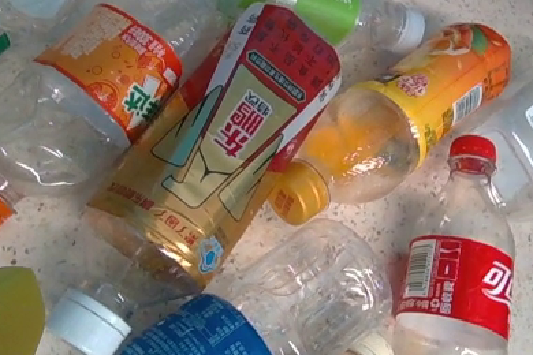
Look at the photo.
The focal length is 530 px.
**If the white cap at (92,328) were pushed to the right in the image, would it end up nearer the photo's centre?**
yes

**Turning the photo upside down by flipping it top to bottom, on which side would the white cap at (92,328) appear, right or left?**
left

